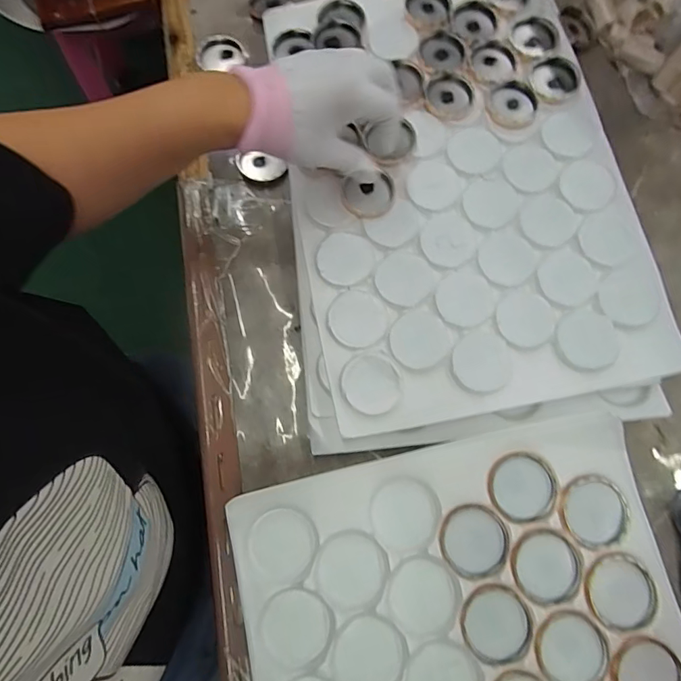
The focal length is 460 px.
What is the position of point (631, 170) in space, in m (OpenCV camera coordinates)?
(0.294, -0.172, 0.457)

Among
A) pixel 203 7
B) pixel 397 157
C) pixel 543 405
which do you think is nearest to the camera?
pixel 543 405

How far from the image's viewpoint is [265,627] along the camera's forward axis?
13.26 inches

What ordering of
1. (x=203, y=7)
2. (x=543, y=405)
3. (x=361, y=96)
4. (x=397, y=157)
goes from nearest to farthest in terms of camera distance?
(x=361, y=96)
(x=543, y=405)
(x=397, y=157)
(x=203, y=7)

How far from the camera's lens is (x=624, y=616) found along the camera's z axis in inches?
13.22

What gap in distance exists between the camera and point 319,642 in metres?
0.334

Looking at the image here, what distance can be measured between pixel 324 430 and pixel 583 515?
0.208 metres

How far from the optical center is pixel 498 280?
40.4cm

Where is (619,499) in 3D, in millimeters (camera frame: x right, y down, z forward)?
(212, 120, 352)

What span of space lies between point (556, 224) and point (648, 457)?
216 millimetres

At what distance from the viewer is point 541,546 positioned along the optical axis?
347mm

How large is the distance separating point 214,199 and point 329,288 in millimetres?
153

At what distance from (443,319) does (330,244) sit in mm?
120

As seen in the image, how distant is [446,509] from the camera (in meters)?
0.354

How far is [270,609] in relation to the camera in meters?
0.339

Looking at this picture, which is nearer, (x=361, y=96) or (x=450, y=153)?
(x=361, y=96)

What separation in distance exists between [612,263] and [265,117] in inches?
12.60

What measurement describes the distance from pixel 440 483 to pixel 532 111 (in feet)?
1.167

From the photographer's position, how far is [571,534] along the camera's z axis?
34.7cm

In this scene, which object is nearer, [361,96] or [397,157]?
[361,96]

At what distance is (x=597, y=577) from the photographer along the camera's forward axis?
341mm

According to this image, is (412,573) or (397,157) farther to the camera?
(397,157)

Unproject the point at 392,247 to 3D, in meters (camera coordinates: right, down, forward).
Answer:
(0.047, -0.084, 0.410)
